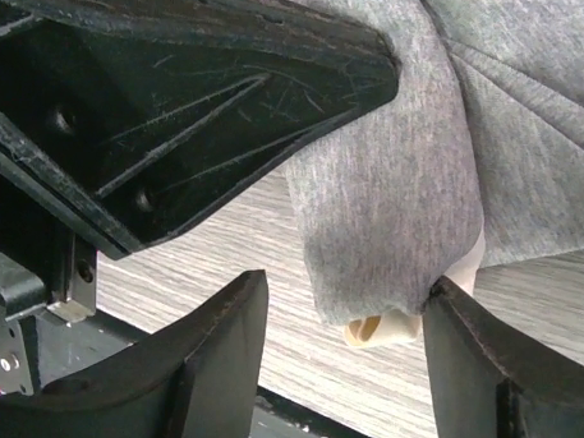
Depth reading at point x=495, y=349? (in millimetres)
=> About 88 mm
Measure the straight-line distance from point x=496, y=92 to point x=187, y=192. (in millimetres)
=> About 82 mm
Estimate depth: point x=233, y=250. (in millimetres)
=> About 223 mm
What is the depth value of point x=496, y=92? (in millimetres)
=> About 130 mm
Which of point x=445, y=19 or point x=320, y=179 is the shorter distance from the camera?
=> Point x=445, y=19
